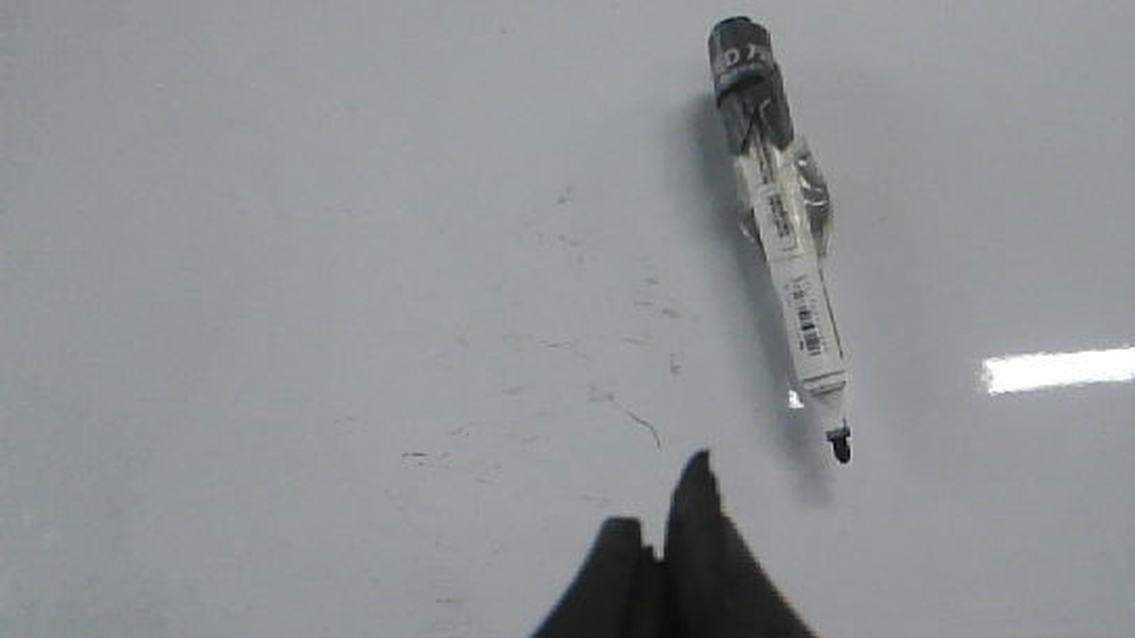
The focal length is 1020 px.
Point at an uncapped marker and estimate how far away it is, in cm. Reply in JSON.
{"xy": [784, 245], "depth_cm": 30.6}
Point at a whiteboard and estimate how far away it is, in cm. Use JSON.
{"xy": [252, 153], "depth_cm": 34.7}
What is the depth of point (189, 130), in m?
0.350
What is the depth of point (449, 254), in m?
0.338
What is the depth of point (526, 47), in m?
0.346
